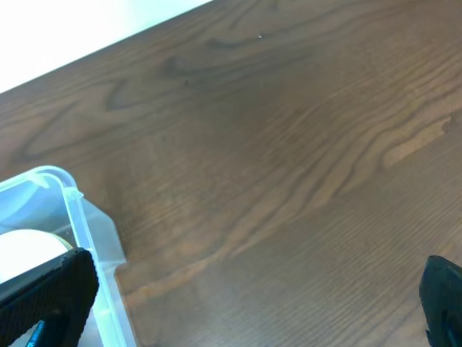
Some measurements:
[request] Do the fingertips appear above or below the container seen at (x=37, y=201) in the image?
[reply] below
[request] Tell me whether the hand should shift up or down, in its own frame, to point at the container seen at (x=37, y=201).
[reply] down
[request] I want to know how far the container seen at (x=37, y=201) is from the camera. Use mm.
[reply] 325
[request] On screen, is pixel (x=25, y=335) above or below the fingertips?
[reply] below
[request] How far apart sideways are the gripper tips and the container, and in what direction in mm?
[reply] 210 to the left
